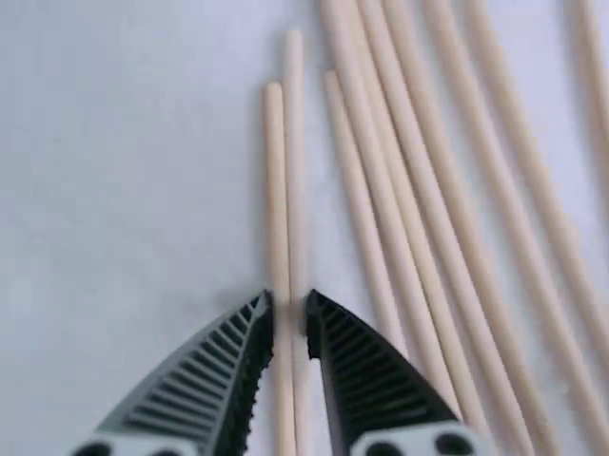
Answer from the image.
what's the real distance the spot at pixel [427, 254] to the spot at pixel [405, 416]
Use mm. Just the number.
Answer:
71
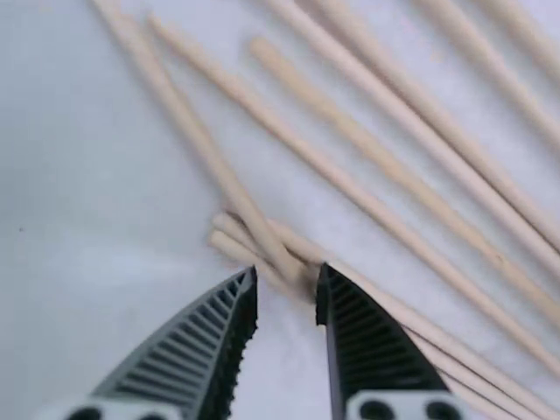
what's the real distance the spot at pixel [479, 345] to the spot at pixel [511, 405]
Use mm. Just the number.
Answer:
33
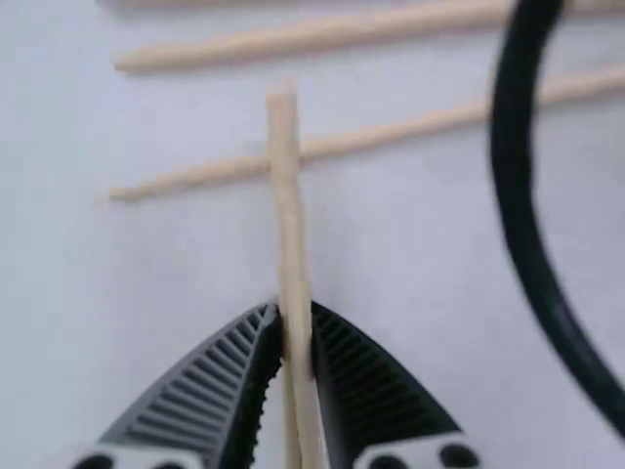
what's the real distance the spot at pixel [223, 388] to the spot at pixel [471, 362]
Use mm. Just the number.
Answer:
90
